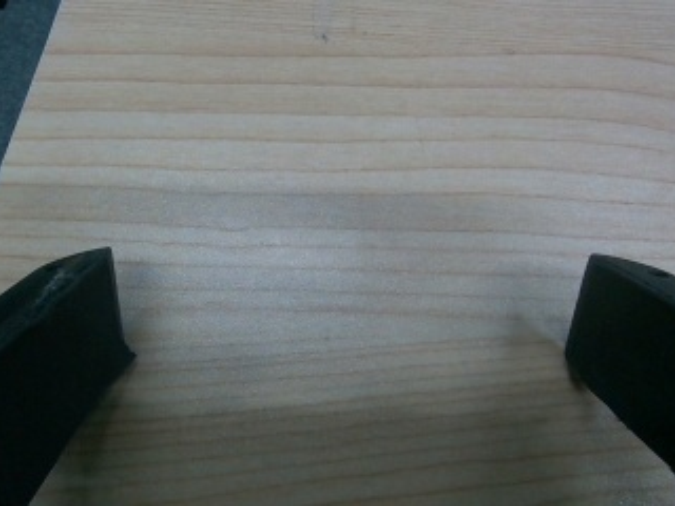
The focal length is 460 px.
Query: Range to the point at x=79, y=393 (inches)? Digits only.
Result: 2.7
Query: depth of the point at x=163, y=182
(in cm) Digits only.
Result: 11.3
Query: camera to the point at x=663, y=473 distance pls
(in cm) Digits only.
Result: 9.2
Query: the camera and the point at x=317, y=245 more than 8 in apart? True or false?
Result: False
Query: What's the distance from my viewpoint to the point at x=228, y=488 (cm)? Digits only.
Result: 8.6
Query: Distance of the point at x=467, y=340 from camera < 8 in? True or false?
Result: True
